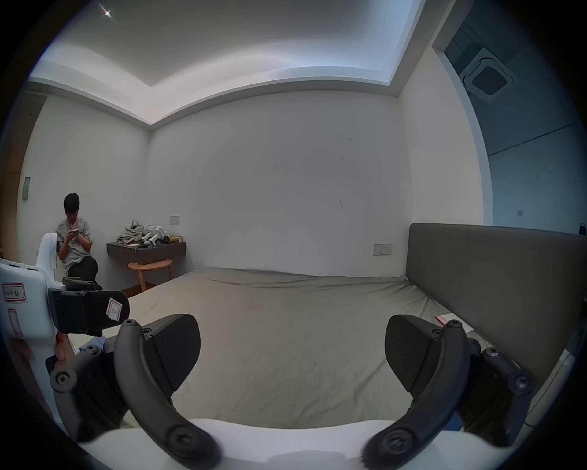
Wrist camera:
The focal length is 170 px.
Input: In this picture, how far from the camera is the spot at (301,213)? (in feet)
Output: 4.9
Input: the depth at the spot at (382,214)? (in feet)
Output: 4.5
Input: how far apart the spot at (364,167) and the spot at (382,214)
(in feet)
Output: 1.4
